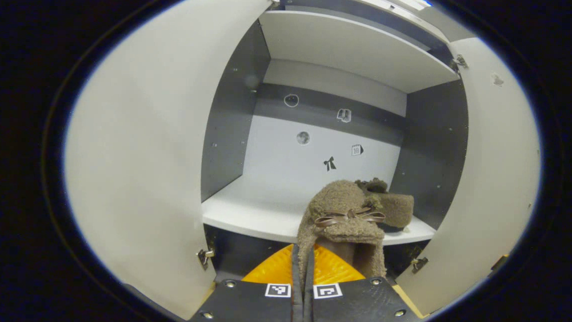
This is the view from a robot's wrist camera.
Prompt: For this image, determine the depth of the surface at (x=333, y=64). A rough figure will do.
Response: 38cm.

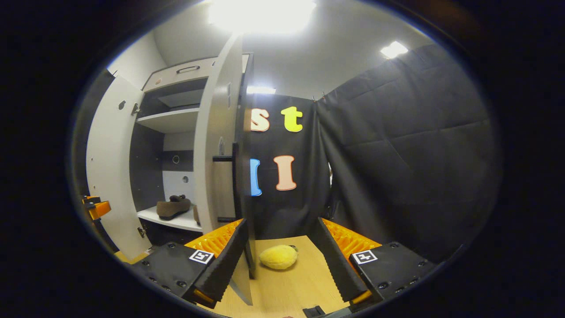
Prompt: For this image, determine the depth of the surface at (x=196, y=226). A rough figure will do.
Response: 36cm.

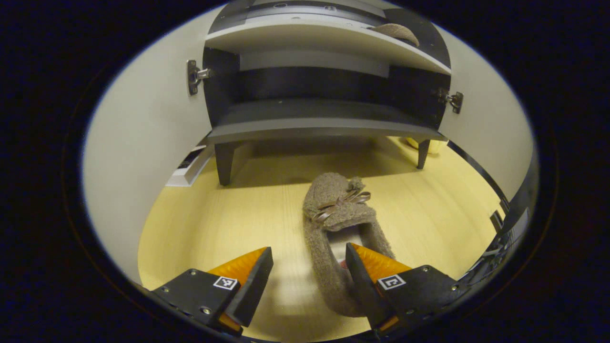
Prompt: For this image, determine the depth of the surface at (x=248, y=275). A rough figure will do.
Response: 9cm.

